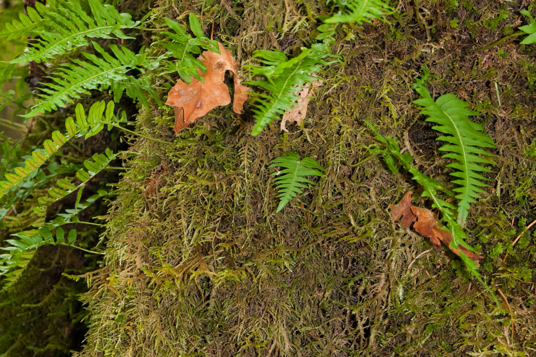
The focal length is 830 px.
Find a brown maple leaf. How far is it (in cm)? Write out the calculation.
Pixel: (426, 226)
Opposite edges: (391, 206), (478, 261)
Size in pixels = sqrt((478 - 391)**2 + (261 - 206)**2) = 103 px
Actual size ~ 9.1 cm
Depth = focal length * actual size / size in pixels = 830 * 9.1 / 103 = 73.3 cm
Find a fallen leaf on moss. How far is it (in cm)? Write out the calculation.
Pixel: (207, 90)
Opposite edges: (175, 117), (237, 64)
Size in pixels = sqrt((237 - 175)**2 + (117 - 64)**2) = 82 px
Actual size ~ 7.2 cm
Depth = focal length * actual size / size in pixels = 830 * 7.2 / 82 = 72.9 cm
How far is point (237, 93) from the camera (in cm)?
73.9
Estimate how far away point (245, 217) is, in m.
0.746
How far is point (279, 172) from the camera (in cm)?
72.7
